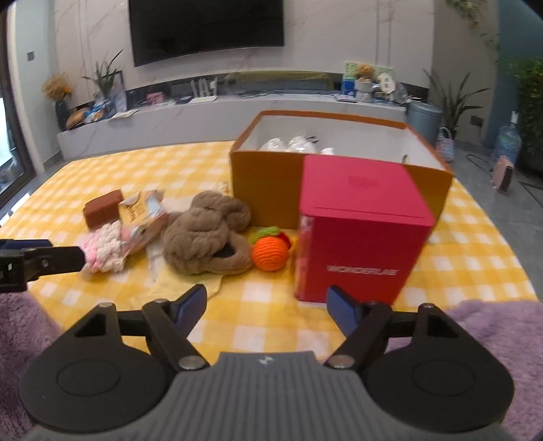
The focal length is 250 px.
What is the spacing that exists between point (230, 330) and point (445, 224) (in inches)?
13.31

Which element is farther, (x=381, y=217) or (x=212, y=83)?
(x=212, y=83)

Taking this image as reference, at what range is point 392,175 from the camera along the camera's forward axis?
21.5 cm

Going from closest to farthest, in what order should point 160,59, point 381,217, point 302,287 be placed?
point 381,217 → point 302,287 → point 160,59

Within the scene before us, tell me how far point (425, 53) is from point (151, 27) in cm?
203.4

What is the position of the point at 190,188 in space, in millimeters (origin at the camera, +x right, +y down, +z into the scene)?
(-133, -73, 420)

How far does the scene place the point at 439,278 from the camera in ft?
0.81

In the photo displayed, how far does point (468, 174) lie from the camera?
1.34 metres

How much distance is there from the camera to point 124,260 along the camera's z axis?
0.29 metres

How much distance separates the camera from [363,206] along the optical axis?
180mm

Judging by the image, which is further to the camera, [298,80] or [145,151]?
[298,80]

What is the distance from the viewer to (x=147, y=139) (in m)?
1.74

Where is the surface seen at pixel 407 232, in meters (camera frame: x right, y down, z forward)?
(0.104, 0.001, 0.170)

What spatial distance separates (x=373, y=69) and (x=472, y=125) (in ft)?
3.57

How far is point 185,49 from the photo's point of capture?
1.41 metres

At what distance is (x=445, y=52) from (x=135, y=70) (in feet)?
8.12

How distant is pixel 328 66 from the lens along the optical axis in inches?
59.21
